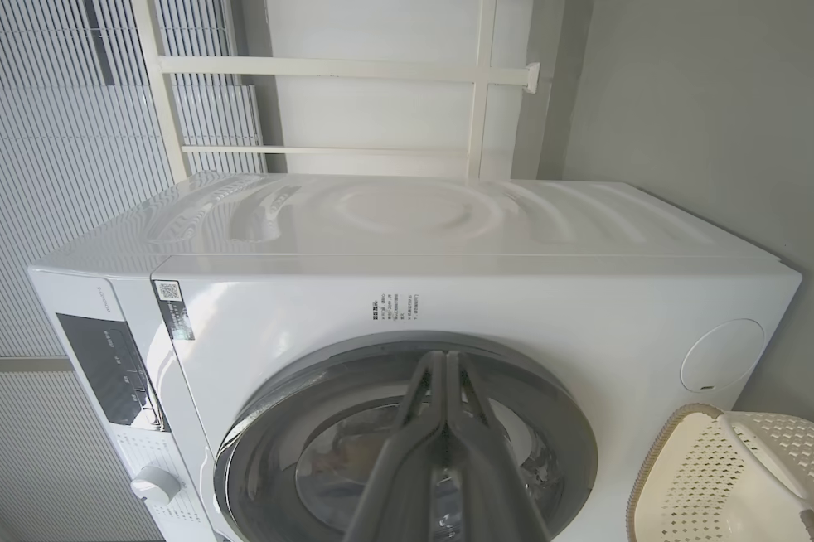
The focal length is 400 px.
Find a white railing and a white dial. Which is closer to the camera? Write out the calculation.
White railing: at (164, 65), depth ≈ 90.4 cm
White dial: at (153, 486), depth ≈ 48.2 cm
Compare the depths: 48.2 < 90.4
Answer: white dial
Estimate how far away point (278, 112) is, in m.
1.024
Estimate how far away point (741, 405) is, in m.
0.513
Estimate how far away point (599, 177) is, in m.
0.856
